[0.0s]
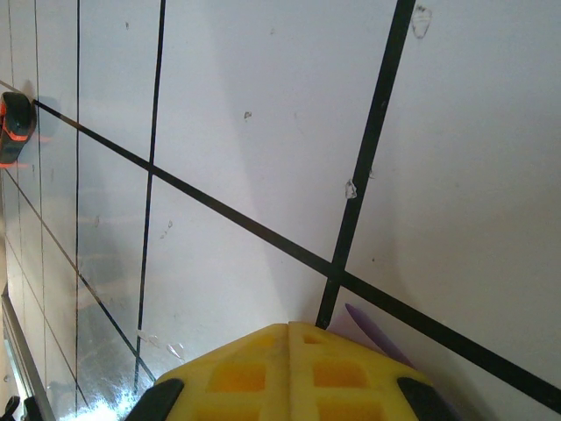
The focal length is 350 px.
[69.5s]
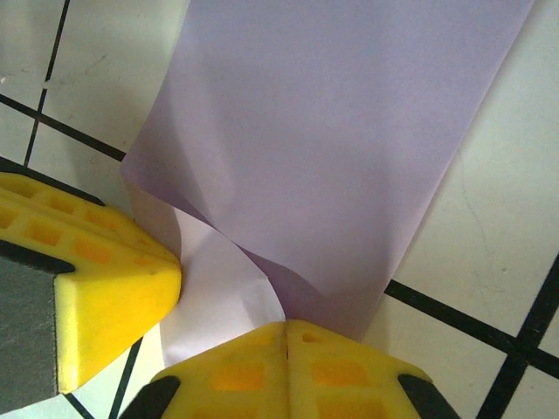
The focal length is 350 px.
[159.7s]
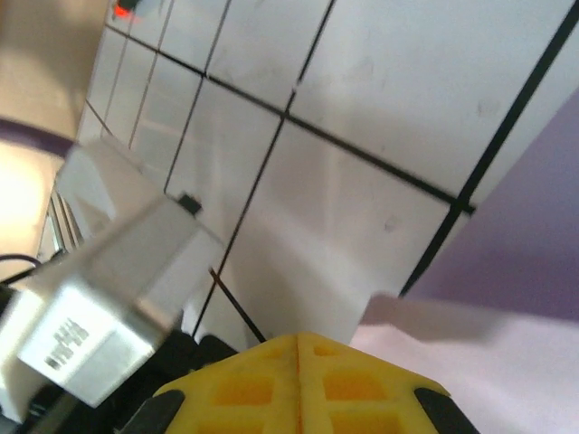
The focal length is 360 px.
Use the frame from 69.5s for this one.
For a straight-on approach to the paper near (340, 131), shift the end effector 1.4 cm to the right and 5.1 cm up.
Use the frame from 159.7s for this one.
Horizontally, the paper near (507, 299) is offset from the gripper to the right.
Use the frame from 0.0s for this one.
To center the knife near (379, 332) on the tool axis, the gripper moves 2.0 cm to the right and 1.4 cm up.
